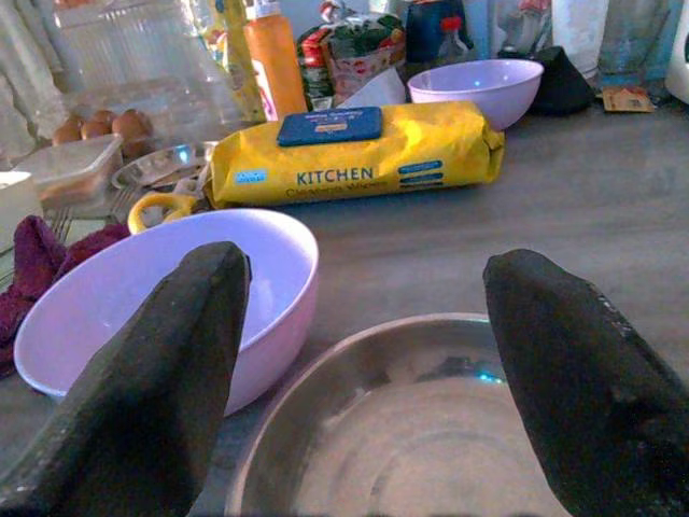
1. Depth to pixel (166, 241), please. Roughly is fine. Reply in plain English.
Somewhere near 26 centimetres.
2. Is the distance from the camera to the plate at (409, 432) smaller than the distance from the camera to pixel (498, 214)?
Yes
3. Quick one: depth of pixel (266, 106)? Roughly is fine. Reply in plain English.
50 centimetres, roughly.
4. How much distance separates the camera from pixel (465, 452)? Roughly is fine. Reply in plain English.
Looks like 17 centimetres.
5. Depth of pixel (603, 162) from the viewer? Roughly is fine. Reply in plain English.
Maybe 37 centimetres.
